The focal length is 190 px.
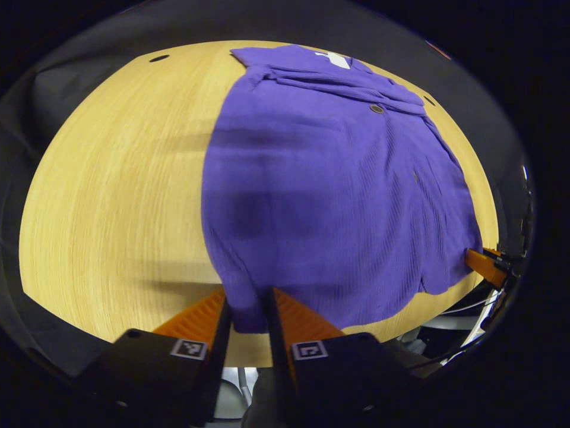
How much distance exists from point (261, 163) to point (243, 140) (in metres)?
0.031

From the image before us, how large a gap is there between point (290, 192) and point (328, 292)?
0.090 m

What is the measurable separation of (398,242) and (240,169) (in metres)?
0.152

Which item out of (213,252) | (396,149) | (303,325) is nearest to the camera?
(303,325)

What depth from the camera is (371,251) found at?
0.140m

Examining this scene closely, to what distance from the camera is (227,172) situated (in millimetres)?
143

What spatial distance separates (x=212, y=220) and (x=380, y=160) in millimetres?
166

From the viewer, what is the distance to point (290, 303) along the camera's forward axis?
0.337ft

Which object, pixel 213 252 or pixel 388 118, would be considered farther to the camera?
pixel 388 118

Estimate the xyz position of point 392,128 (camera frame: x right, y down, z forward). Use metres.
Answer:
(0.137, -0.115, 0.181)

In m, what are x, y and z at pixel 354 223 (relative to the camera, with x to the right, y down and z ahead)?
(0.056, 0.008, 0.145)

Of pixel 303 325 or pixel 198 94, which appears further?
pixel 198 94

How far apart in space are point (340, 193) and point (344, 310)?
105 millimetres

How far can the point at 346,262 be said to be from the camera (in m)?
0.136

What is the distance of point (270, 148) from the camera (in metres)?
0.151

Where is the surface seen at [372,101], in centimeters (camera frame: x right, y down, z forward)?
(12.9, -16.9, 19.5)

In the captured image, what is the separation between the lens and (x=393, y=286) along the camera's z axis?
0.446 feet

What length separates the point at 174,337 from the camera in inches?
2.05

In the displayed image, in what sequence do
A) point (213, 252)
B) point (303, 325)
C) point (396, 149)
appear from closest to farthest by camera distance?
point (303, 325) → point (213, 252) → point (396, 149)

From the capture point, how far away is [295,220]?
13.8 centimetres

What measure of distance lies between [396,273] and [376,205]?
0.070m

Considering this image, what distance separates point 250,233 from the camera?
13.2 centimetres
